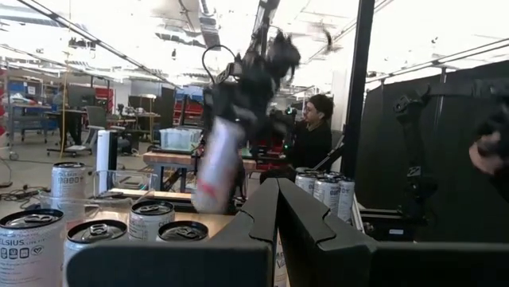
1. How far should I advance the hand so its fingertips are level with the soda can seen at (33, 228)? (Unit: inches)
~4.8 inches.
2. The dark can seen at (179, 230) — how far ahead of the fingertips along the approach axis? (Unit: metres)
~0.143 metres.
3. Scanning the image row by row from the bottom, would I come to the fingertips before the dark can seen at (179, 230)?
No.
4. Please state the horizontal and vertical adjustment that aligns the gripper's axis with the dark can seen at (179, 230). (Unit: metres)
0.097 metres to the left, 0.133 metres down.
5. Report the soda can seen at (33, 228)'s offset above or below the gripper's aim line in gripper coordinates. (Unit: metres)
0.115 metres down.
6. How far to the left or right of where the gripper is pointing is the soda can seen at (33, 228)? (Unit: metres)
0.242 metres to the left.
